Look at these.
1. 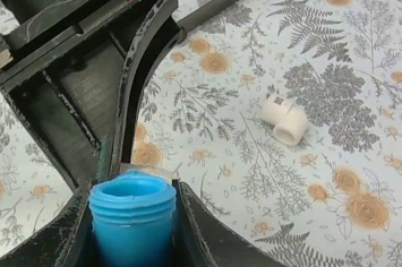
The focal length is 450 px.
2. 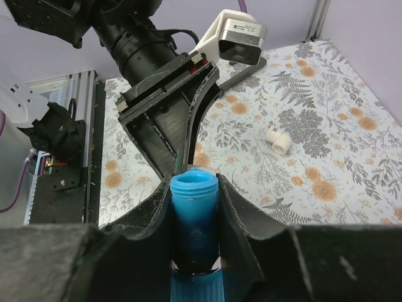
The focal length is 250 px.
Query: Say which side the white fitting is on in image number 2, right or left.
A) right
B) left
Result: A
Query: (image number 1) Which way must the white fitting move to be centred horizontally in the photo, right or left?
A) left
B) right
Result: A
